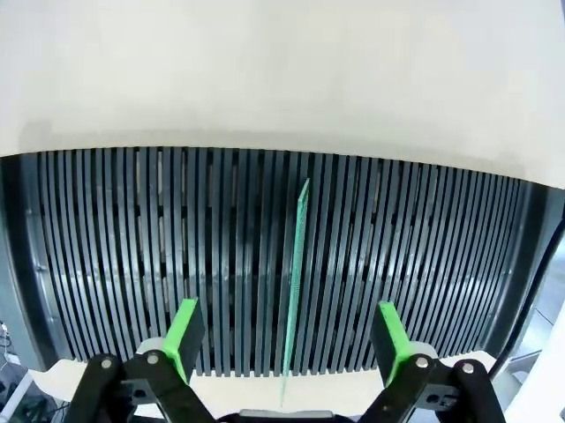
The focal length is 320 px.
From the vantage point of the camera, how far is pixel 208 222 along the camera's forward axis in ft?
0.668

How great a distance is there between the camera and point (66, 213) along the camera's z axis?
0.187 m

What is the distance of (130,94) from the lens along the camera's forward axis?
7.54 inches

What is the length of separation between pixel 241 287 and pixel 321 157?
104mm

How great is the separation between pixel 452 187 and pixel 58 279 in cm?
30.9

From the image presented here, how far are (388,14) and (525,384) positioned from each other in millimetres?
576

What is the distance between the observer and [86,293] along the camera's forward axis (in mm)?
203

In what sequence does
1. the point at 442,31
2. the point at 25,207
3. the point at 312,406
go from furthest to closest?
the point at 312,406, the point at 442,31, the point at 25,207

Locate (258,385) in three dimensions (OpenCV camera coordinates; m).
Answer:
(-0.022, 0.153, 0.265)

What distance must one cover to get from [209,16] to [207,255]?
0.168 m

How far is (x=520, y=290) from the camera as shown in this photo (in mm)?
230

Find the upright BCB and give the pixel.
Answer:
(297, 283)

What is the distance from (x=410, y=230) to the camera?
221mm

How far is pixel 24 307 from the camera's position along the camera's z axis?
0.581ft

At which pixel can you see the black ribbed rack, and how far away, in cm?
[132,246], 19.7 cm

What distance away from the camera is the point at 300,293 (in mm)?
222

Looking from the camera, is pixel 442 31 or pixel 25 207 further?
pixel 442 31

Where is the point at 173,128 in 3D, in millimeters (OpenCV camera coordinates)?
(-74, -63, 202)

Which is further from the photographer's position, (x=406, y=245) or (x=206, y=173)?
(x=406, y=245)
